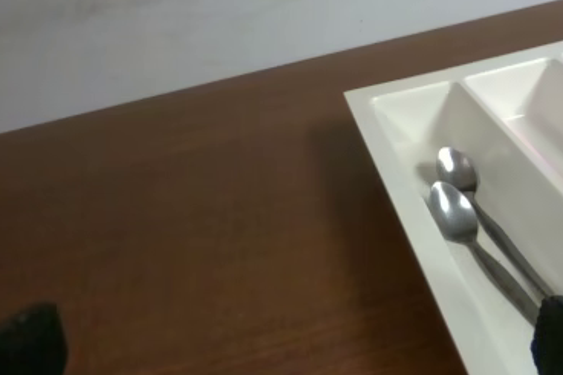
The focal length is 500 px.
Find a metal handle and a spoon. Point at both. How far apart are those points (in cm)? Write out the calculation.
Metal handle: pixel (496, 273), depth ≈ 29.8 cm
Spoon: pixel (452, 210), depth ≈ 32.5 cm
Gap across the image ≈ 4.0 cm
Depth gap = 32.5 - 29.8 = 2.7 cm
Total distance = sqrt(gap across the image^2 + depth gap^2) = sqrt(4.0^2 + 2.7^2) = 4.8 cm
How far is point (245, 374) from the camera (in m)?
0.278
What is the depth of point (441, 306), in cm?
23.1
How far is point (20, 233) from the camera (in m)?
0.433
